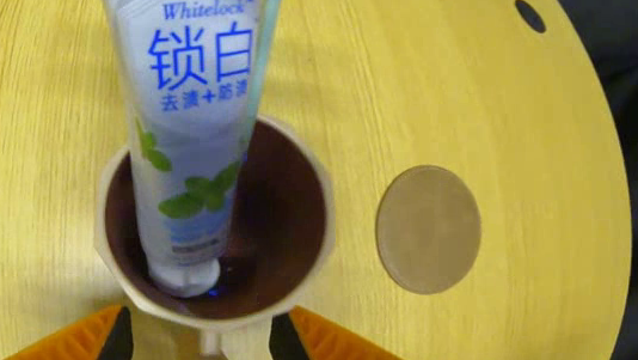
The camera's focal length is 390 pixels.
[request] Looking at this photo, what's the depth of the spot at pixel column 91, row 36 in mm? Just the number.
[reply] 198
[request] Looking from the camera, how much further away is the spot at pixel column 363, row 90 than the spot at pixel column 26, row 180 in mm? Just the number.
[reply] 93
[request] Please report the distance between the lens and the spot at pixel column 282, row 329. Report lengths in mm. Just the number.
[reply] 135
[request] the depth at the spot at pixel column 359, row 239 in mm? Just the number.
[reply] 237
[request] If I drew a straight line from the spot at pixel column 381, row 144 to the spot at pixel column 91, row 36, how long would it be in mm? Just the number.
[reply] 210
